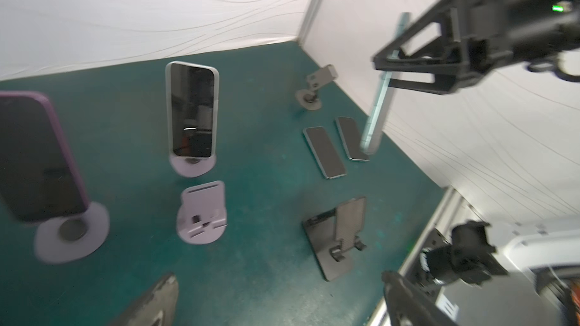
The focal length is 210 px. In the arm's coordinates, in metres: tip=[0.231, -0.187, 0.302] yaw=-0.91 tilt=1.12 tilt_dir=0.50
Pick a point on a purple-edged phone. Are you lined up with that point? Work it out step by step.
Purple-edged phone: pixel (32, 142)
Spot straight below the gripper: (218, 317)
Offset right in the image ~ -0.227 m
Offset up in the image ~ 0.133 m
Image right, in the arm's axes = (cos(yaw), sin(yaw)) = (cos(-0.91), sin(-0.91)) = (0.614, -0.790)
Image up, in the arm's axes = (-sin(yaw), cos(yaw)) = (0.790, 0.614)
Move = offset right * image right + offset up * image up = -0.227 * (0.614, -0.790) + 0.133 * (0.790, 0.614) = (-0.034, 0.261) m
New position = tip + move = (0.231, -0.187) + (-0.034, 0.261) = (0.197, 0.074) m
Distance to move = sqrt((-0.034)**2 + 0.261**2) = 0.263 m
Lined up (within 0.02 m)? 0.263 >= 0.02, so no
